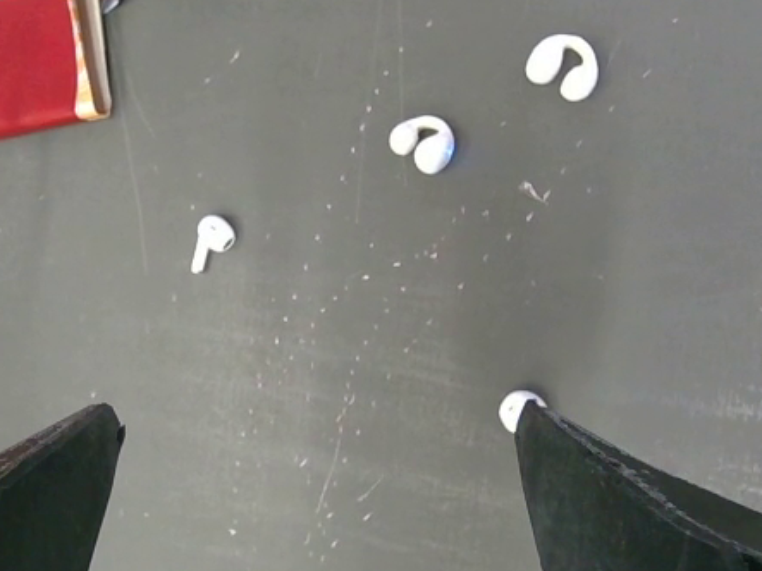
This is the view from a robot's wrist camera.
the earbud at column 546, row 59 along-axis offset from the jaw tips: 17.1 centimeters
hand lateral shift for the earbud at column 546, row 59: 8.9 centimeters right
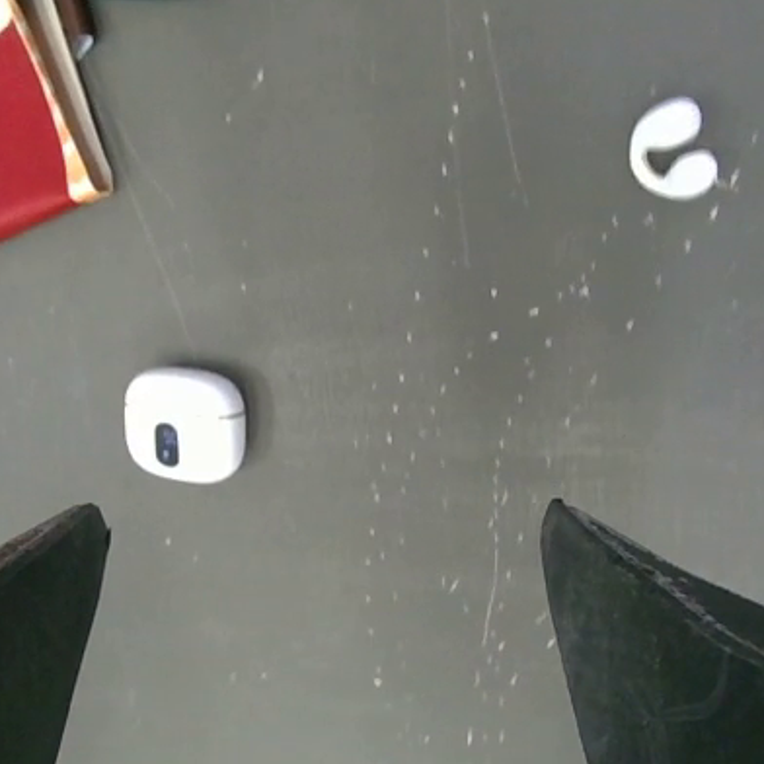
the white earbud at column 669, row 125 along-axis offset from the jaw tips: 12.6 centimeters
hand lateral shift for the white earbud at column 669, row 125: 9.9 centimeters right
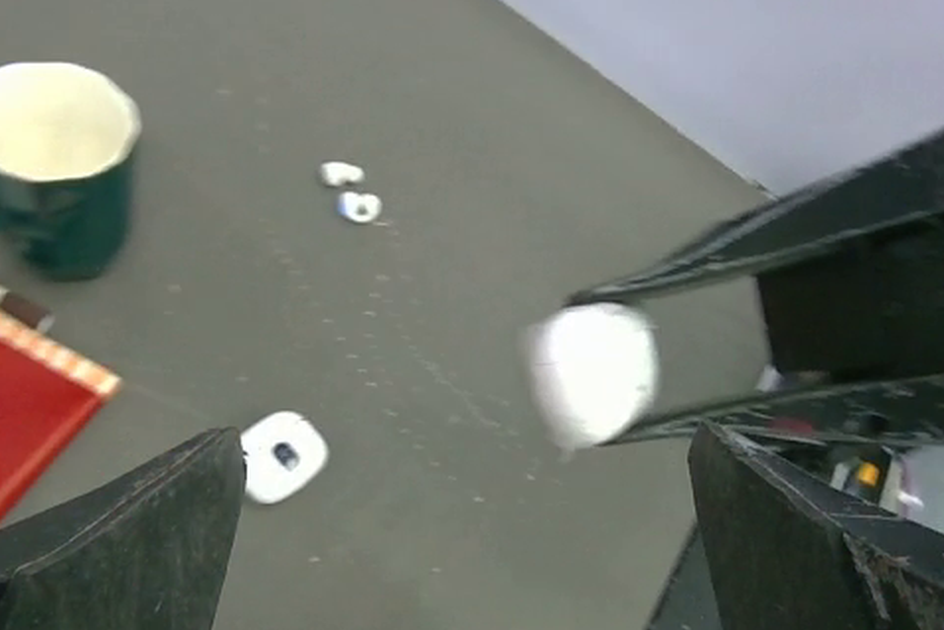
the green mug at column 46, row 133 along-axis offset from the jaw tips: 28.7 centimeters
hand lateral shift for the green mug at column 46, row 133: 23.7 centimeters left
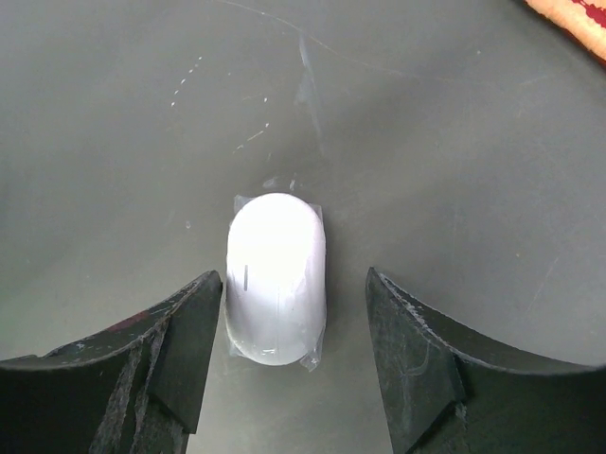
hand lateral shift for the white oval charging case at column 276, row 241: 0.5 centimeters left
